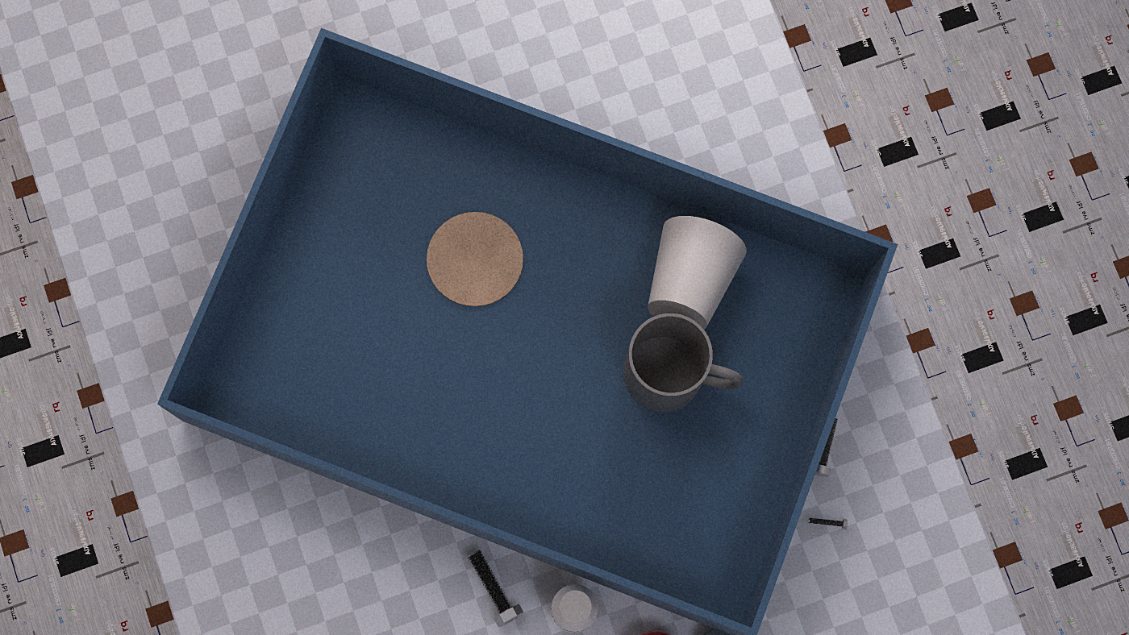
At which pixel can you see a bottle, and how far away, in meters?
(574, 608), 1.662 meters

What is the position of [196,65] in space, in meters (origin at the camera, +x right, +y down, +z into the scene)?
(-0.385, -0.264, 1.872)

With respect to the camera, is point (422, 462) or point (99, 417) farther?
point (99, 417)

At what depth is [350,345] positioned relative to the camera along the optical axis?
1.814 metres

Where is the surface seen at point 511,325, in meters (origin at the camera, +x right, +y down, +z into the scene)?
(-0.054, 0.009, 1.820)

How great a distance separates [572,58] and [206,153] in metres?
0.393

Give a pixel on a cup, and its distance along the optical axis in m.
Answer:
(693,267), 1.742 m

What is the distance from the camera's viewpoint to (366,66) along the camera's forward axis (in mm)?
1798

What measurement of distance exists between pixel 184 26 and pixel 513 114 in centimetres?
38.2

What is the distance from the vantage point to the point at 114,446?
2537mm

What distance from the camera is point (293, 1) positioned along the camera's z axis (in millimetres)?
1886

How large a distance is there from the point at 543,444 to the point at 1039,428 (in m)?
1.035

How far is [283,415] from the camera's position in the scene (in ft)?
5.903

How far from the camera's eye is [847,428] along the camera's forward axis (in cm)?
180.7

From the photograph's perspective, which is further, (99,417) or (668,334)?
(99,417)

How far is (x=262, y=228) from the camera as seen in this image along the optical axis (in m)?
1.796

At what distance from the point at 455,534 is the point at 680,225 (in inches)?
14.97

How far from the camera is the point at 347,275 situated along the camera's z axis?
1828 mm

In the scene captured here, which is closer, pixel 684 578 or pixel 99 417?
pixel 684 578
